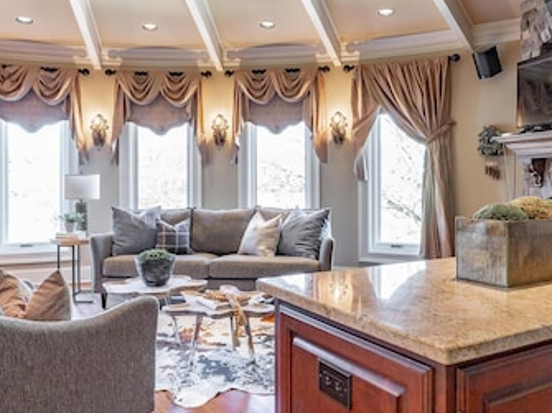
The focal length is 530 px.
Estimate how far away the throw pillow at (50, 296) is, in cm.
204.5
